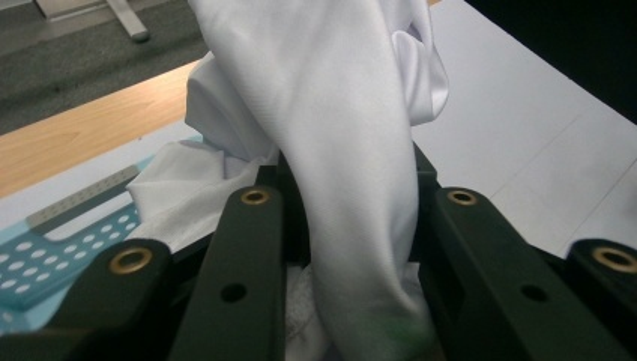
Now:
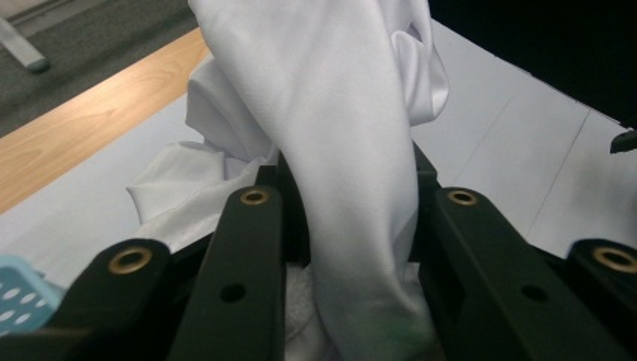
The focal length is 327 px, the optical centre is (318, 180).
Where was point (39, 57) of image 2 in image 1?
[143, 30]
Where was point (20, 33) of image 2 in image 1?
[131, 8]
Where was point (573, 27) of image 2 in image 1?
out of view
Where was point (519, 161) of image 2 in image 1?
[578, 167]
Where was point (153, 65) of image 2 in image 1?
hidden
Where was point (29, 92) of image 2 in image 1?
[129, 57]
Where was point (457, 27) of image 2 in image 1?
[536, 49]
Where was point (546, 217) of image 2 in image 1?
[597, 216]
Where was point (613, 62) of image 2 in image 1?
out of view
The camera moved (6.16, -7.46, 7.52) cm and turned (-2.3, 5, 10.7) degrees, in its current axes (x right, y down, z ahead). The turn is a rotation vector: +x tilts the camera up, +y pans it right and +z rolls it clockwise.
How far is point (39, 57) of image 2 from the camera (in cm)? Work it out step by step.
Match in image 1: (143, 30)
Lens distortion: small
Corrected for the turn = (143, 30) rotated by (2.3, -5, -10.7) degrees = (72, 46)
Disparity in x = 72 − 39 = 33 px
Pixels from centre = 72 − 318 = -246 px
Depth = (focal length × move right − pixels from centre × move ahead) ÷ disparity = (327 × 6.16 − (-246) × 7.52) ÷ 33 = (2014.32 − (-1849.92)) ÷ 33 = 3864.24 ÷ 33 = 117.1 cm
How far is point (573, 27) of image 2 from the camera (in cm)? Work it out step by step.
Match in image 1: out of view, so can't triangulate
Depth by eye ≈ 44.0 cm
